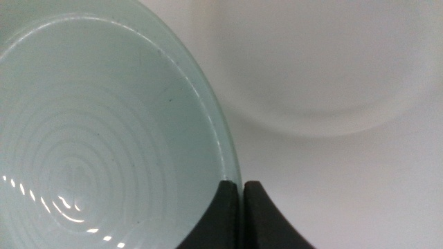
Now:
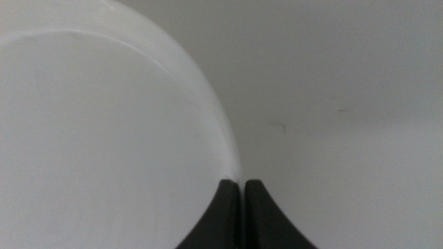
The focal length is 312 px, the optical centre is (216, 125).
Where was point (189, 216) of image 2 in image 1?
[386, 25]
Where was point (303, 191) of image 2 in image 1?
out of view
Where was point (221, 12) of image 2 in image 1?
out of view
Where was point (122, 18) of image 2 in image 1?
out of view
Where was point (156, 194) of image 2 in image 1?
[365, 11]
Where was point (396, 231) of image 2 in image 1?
out of view
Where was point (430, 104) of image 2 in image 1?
out of view
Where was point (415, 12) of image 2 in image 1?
out of view
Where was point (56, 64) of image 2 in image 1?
out of view
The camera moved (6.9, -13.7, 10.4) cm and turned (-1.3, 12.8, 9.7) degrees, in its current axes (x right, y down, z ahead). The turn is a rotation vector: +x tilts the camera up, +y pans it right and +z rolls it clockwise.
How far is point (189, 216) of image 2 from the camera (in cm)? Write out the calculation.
In image 1: (386, 25)
Lens distortion: small
Without the rotation = (386, 25) rotated by (1.3, -12.8, -9.7) degrees = (288, 6)
Parallax in y = 6 - 216 = -210 px
Pixels from centre = 6 - 125 = -119 px
Depth = (focal length * move down - pixels from centre * move ahead) / parallax = (312 * (-13.7) - (-119) * 10.4) / (-210) = (-4274.4 - (-1237.6)) / (-210) = -3036.8 / (-210) = 14.5 cm
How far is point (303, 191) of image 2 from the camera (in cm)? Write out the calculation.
In image 1: out of view, so can't triangulate
Estimated depth ≈ 14.9 cm
